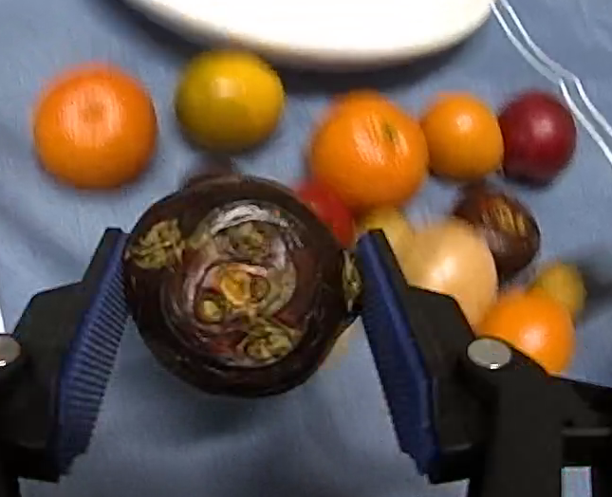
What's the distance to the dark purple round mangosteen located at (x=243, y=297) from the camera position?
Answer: 4.4 in.
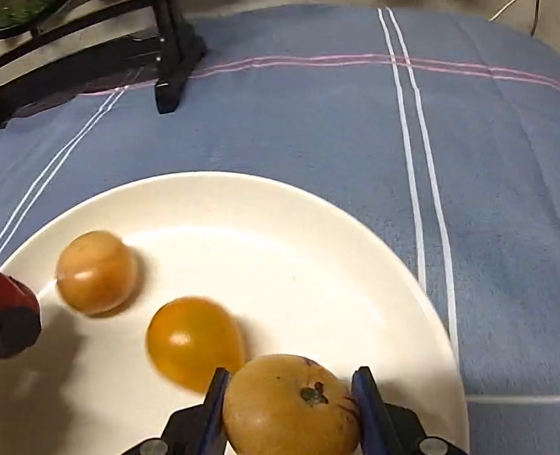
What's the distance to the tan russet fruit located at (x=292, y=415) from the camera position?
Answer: 3.3 in.
